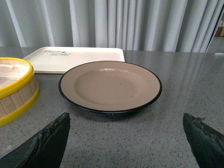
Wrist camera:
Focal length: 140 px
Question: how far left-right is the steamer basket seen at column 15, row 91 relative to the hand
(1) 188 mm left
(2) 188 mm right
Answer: 1

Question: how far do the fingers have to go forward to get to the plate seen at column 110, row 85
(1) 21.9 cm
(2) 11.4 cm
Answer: 1

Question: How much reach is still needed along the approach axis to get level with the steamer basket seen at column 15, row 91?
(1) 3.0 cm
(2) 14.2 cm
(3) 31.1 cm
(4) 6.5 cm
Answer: 2

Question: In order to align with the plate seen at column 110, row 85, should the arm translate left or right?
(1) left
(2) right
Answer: 1

